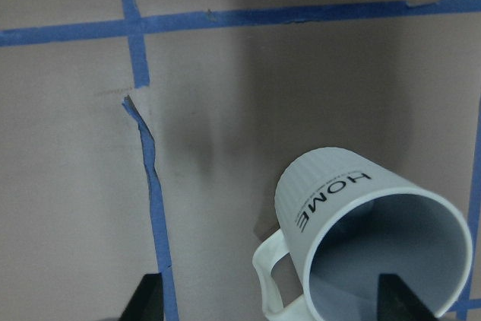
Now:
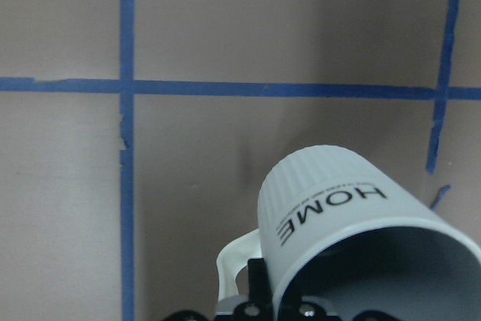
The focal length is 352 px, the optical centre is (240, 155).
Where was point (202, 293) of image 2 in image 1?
out of view
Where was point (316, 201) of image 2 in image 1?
moved
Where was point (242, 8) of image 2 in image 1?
out of view
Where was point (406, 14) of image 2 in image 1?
out of view
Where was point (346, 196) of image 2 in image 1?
moved
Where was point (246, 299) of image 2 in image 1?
on the gripper
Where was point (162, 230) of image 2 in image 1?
out of view
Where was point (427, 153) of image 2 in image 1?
out of view
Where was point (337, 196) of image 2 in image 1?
moved
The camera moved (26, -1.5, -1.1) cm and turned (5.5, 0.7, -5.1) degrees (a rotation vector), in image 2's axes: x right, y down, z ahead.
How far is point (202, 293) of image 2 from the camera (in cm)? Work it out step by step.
In image 1: out of view, so can't triangulate
Estimated depth ~ 28.7 cm
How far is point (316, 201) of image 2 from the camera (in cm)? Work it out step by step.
In image 1: it moved, so can't triangulate
Estimated depth ~ 14.2 cm
